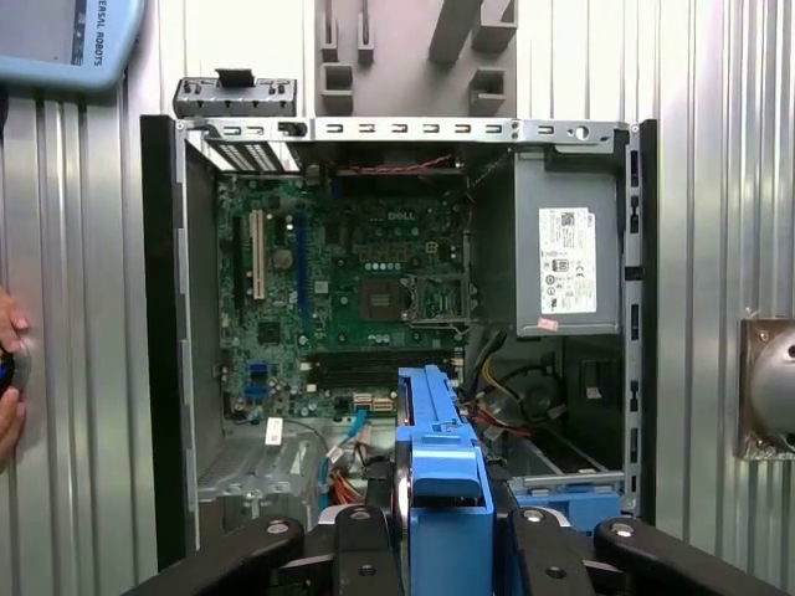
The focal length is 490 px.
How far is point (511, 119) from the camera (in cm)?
34.0
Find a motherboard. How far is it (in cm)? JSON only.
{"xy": [345, 291], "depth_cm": 48.6}
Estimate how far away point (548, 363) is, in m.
0.514
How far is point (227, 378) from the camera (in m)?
0.478
